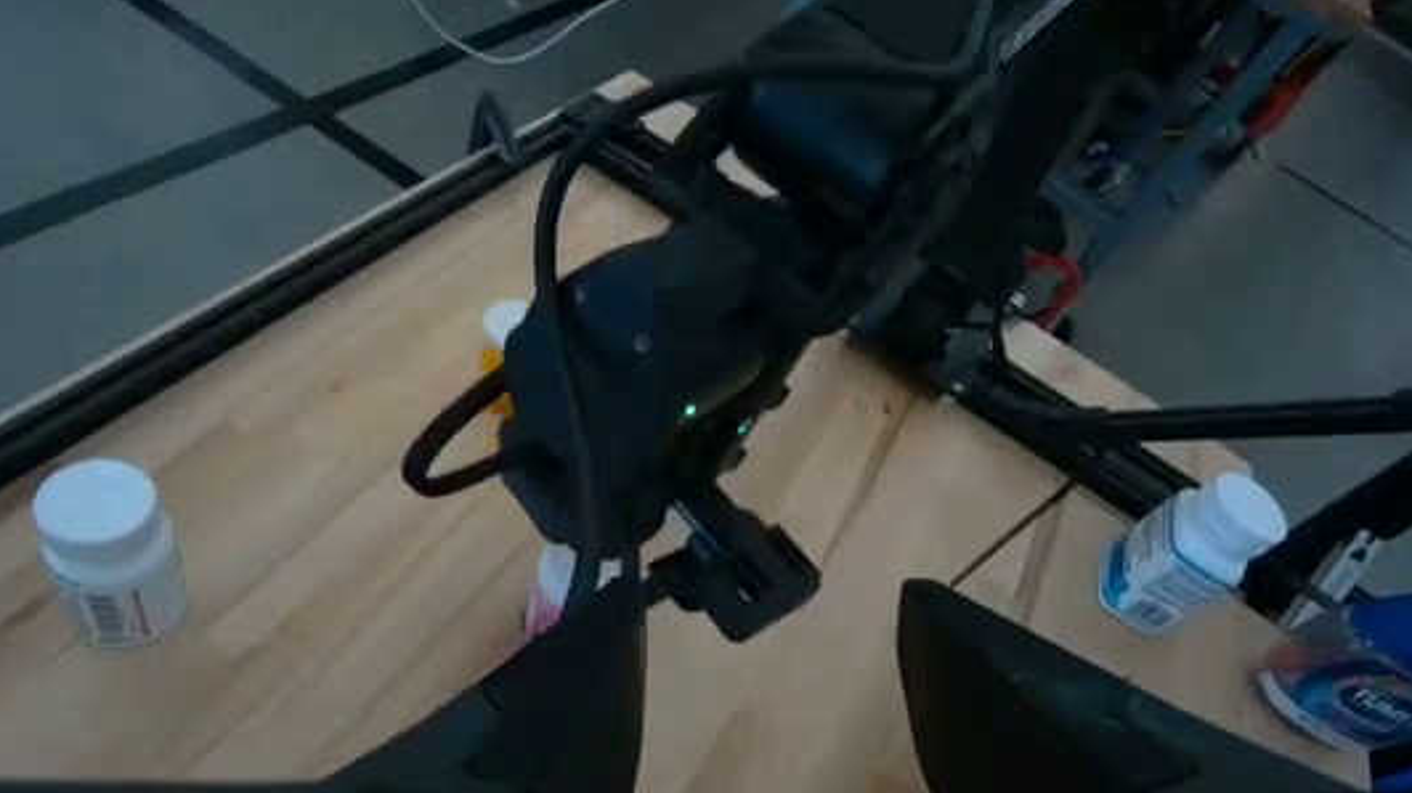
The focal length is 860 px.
1. Depth of the white cap located at <96, 497> from the viewer, in cm? Format: JSON
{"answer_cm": 36.4}
2. how long is the small white bottle located at <1177, 560> actually, not in the image
Measure in cm. Format: JSON
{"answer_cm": 9.4}
3. Would you mind estimating how wide the small white bottle located at <1177, 560> is, in cm? Format: JSON
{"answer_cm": 5.2}
4. If you measured straight from the white cap located at <96, 497> to the small white bottle located at <1177, 560> with a ruler, what would you get, in cm? Format: JSON
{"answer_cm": 49.4}
